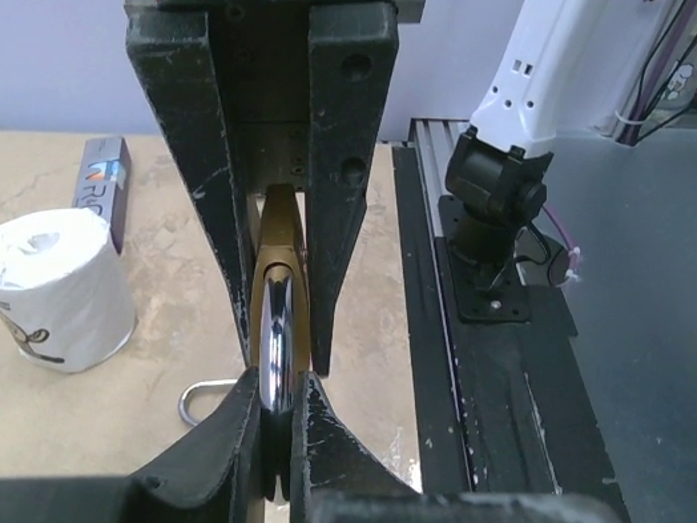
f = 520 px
* **object width the white paper roll:** 10.4 cm
* **the white paper roll distance from lens:** 40.5 cm
